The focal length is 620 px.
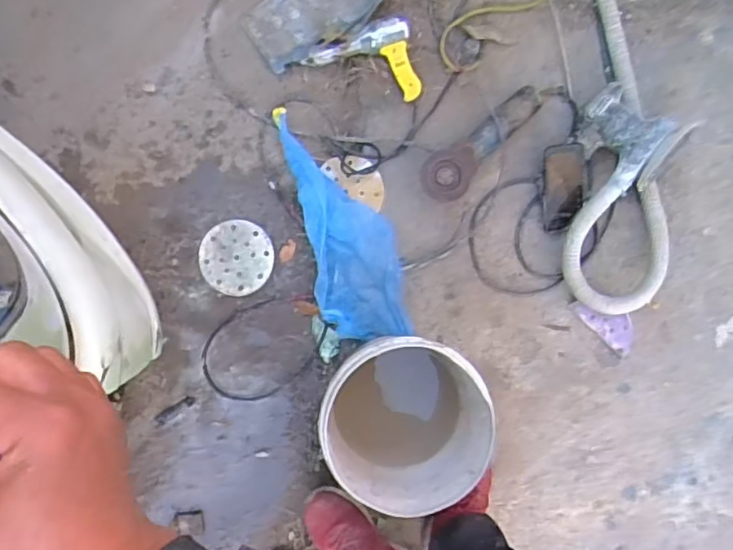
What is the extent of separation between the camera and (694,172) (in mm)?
1199

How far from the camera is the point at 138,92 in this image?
1155 mm

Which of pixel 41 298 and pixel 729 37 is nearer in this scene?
pixel 41 298

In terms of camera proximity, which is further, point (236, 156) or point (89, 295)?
point (236, 156)

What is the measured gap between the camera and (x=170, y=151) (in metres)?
1.16

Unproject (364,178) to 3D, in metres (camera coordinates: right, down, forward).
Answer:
(-0.004, -0.180, 1.157)

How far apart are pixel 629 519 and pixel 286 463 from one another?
0.66 meters

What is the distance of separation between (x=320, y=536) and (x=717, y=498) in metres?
0.74

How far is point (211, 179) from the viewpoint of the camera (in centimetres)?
117.1

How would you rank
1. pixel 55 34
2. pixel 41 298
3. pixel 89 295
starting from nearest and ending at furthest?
pixel 41 298
pixel 89 295
pixel 55 34

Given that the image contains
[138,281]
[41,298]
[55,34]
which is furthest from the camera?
[55,34]

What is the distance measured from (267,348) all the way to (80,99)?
1.910 feet

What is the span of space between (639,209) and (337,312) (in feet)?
1.96

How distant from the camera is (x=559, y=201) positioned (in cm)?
116.7

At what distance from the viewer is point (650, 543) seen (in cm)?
120.9

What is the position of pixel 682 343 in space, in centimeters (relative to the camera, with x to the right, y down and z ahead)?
(59.7, 13.0, 118.7)

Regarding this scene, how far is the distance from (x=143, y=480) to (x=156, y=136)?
2.129 ft

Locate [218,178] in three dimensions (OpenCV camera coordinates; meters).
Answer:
(-0.281, -0.184, 1.174)

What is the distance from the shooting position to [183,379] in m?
1.18

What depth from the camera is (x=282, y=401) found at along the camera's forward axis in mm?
1192

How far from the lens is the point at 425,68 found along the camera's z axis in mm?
1162

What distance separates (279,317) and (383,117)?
0.43m

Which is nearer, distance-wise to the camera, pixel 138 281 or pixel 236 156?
pixel 138 281
